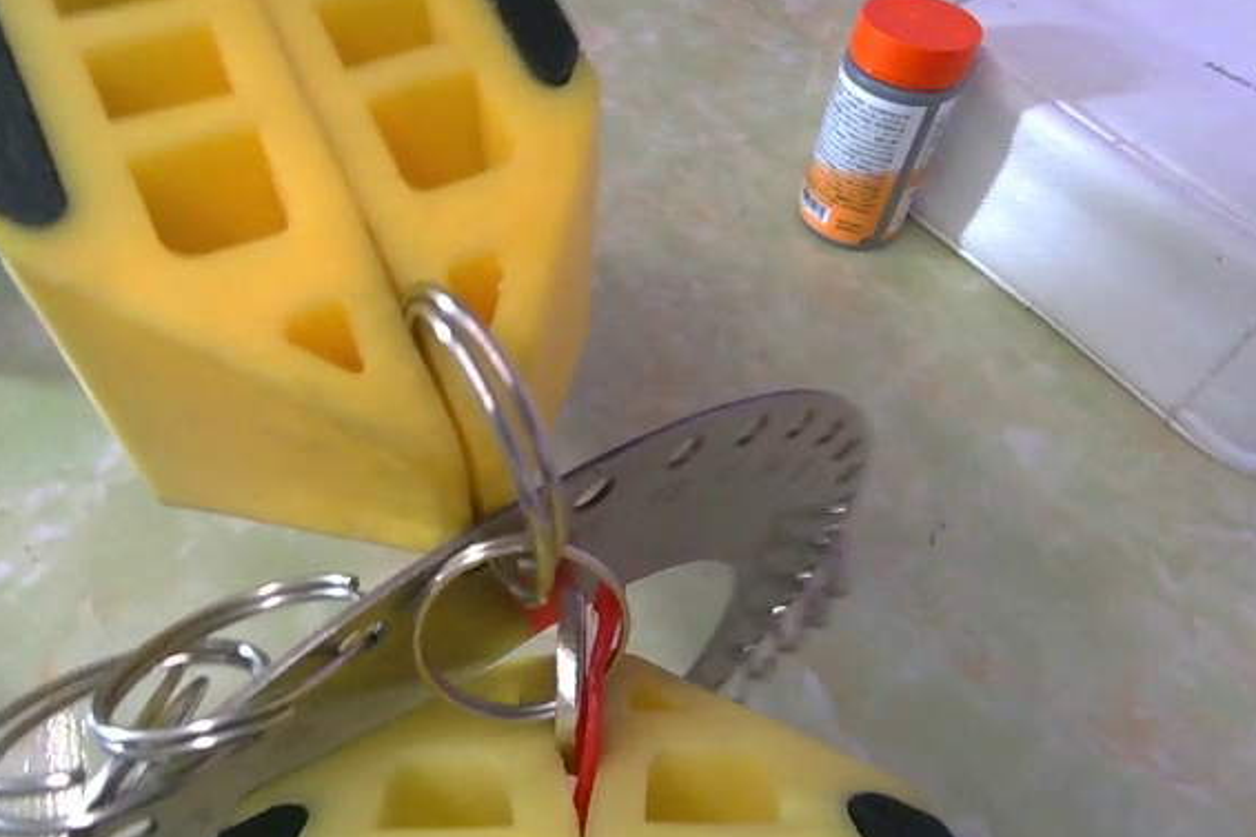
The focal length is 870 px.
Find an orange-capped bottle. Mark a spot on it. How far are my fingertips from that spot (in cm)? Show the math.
Where the fingertips would meet: pixel (577, 704), depth ~ 9.3 cm
Orange-capped bottle: pixel (906, 63), depth ~ 35.4 cm
Forward = object depth - fingertip depth = 35.4 - 9.3 = 26.1 cm
Right of the fingertips ~ 14.1 cm
Down from the fingertips ~ -16.1 cm
Total distance = sqrt(forward**2 + right**2 + down**2) = sqrt(26.1**2 + 14.1**2 + (-16.1)**2) = 33.8 cm
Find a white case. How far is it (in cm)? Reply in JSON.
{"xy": [1095, 176], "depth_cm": 35.2}
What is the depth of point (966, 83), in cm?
38.7
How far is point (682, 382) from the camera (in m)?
0.369
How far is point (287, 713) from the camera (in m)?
0.071
